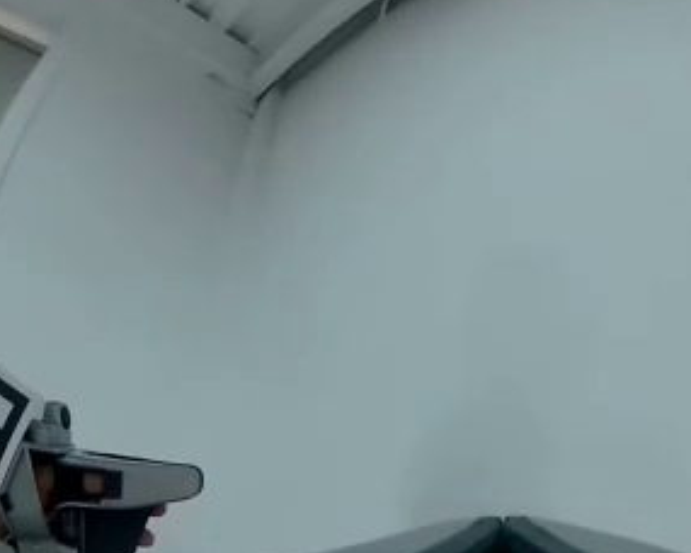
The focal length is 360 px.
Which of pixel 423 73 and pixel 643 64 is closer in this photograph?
pixel 643 64

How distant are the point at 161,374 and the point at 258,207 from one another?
0.74 m

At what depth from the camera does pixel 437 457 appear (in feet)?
2.15

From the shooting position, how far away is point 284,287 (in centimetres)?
127.5

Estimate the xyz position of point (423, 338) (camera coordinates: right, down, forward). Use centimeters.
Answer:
(16.0, 13.0, 76.9)

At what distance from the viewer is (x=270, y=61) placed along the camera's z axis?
1735mm

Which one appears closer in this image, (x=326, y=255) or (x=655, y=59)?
(x=655, y=59)

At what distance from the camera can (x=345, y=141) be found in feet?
4.17

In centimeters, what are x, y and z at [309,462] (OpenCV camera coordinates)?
(-12.3, 48.4, 94.7)

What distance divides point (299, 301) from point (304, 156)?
1.978 ft

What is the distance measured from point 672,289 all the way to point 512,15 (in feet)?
2.98

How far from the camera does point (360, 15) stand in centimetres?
153.6

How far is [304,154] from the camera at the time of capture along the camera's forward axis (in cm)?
147.5

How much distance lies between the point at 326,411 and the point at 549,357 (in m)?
0.60

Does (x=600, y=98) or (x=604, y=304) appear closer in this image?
(x=604, y=304)

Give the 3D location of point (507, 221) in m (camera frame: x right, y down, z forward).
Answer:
(0.316, -0.120, 0.693)

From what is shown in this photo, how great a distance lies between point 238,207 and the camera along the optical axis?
171.5 cm

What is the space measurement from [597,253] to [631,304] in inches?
4.47

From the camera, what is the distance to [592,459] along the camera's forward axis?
16.96 inches

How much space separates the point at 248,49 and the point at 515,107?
5.264 ft

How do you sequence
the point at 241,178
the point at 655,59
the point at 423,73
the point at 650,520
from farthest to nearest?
the point at 241,178
the point at 423,73
the point at 655,59
the point at 650,520

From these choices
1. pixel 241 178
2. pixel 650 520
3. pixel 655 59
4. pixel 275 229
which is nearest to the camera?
pixel 650 520

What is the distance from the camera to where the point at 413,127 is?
102.5cm
